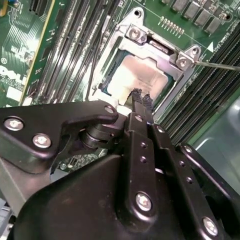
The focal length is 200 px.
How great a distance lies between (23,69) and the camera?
0.175 meters

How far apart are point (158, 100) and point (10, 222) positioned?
0.216 m

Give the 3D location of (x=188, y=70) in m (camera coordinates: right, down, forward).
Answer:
(0.059, -0.043, 0.169)

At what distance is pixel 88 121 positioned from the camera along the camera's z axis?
99mm

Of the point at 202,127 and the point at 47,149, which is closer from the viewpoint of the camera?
the point at 47,149

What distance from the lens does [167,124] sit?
7.88 inches

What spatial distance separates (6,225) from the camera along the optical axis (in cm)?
22.3

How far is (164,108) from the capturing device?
0.190 metres

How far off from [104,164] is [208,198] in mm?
60

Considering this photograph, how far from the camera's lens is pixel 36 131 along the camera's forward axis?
0.073 metres

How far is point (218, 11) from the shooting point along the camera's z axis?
0.481 feet

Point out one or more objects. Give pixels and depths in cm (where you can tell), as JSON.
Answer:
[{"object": "chip", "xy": [135, 75], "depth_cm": 16.7}, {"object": "cover", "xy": [162, 49], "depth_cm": 15.9}, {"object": "thin wire lever", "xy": [235, 67]}]

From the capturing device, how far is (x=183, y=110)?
0.191 m

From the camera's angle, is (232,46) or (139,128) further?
(232,46)

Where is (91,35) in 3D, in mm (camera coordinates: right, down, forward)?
(-23, -67, 157)

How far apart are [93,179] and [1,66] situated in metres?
0.157

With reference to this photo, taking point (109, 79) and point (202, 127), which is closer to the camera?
point (109, 79)

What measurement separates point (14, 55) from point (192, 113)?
17.0cm
